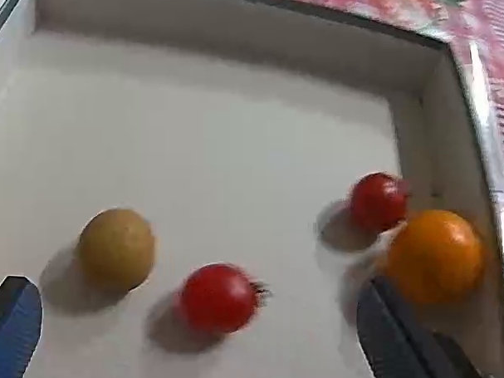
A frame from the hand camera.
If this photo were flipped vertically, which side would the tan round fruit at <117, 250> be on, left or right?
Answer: left
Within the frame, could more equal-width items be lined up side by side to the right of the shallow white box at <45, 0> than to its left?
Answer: yes
